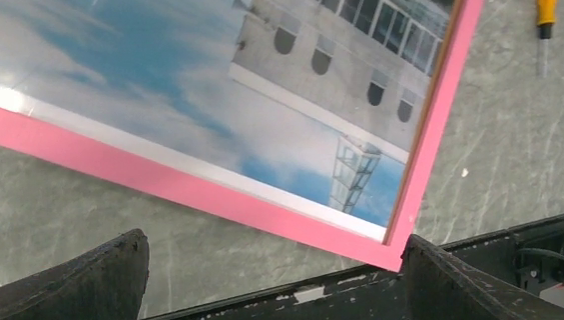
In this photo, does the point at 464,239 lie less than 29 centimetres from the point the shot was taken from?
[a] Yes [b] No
[b]
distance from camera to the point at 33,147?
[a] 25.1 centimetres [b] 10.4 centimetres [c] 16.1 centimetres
[a]
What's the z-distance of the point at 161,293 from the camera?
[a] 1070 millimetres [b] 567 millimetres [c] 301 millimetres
[c]
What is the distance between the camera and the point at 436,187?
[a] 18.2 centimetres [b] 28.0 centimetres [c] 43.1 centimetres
[c]
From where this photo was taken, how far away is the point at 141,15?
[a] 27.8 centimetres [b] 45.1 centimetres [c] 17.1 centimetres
[a]
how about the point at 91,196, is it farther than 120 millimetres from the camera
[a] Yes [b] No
[a]
